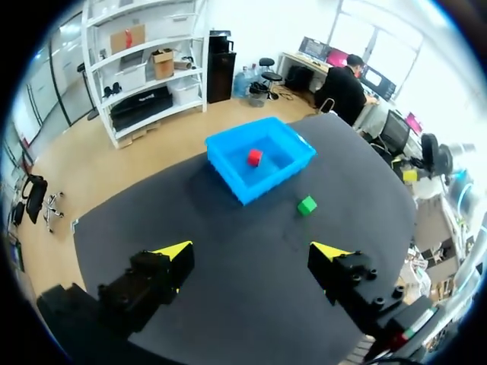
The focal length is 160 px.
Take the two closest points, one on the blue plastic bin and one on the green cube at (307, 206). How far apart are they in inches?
2.4 in
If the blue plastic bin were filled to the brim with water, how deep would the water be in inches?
2.7 in
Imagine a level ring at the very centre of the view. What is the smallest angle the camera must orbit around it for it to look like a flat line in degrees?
55 deg
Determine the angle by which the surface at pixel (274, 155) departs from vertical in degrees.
89 deg
